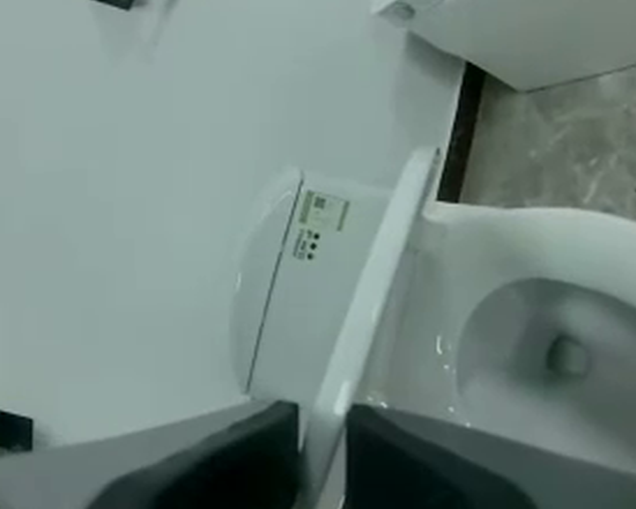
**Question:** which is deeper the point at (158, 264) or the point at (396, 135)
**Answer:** the point at (396, 135)

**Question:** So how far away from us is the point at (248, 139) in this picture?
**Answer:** approx. 78.4 centimetres

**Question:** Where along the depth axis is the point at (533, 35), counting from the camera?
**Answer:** approx. 61.9 centimetres

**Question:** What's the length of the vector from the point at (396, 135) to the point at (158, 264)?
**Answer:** approx. 70.9 centimetres

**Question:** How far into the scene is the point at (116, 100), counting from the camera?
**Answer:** approx. 66.1 centimetres

